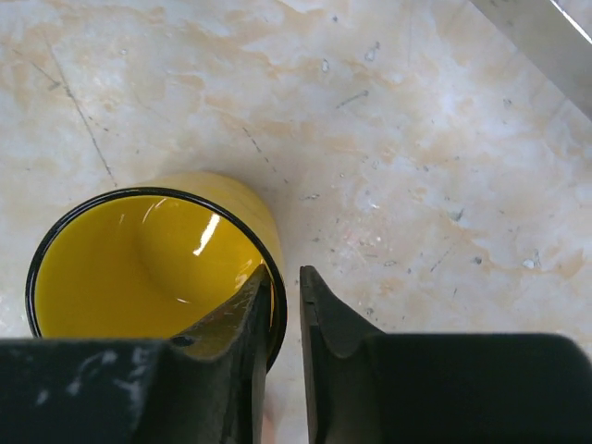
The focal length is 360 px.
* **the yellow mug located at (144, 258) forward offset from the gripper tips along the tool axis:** 3.1 cm.
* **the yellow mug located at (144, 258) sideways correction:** Left: 7.7 cm.
